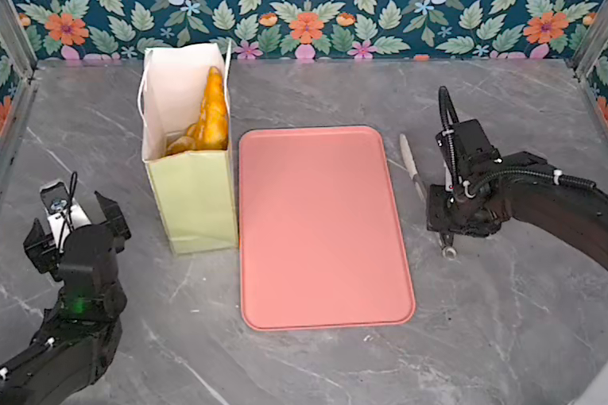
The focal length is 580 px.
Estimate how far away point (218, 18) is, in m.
1.183
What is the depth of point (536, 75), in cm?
122.0
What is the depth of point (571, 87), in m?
1.191
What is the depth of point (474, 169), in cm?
72.9
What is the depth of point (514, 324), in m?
0.890
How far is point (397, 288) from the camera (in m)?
0.921
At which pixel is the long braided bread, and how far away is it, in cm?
(210, 131), 89.3 cm
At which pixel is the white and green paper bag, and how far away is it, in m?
(195, 192), 0.834 m
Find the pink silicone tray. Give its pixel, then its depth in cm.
(323, 239), 97.2 cm
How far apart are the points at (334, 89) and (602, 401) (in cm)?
72.9
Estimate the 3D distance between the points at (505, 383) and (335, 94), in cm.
59.6
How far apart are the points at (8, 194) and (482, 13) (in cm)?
97.3
